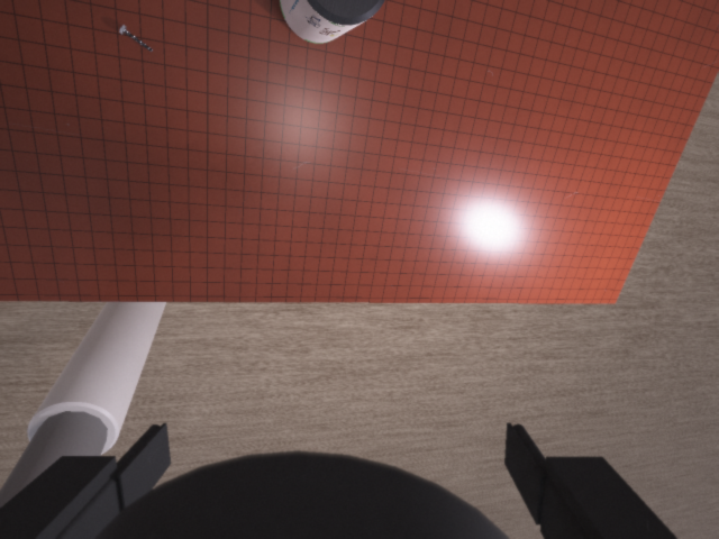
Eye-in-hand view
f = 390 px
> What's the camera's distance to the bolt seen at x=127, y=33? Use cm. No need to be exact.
About 33 cm
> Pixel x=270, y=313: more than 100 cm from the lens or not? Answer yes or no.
Yes
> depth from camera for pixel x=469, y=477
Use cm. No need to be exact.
About 192 cm
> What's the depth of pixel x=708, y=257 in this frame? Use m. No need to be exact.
About 1.73 m
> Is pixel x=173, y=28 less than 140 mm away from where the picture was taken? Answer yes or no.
No
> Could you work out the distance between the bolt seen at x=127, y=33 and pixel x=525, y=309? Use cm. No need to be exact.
About 155 cm
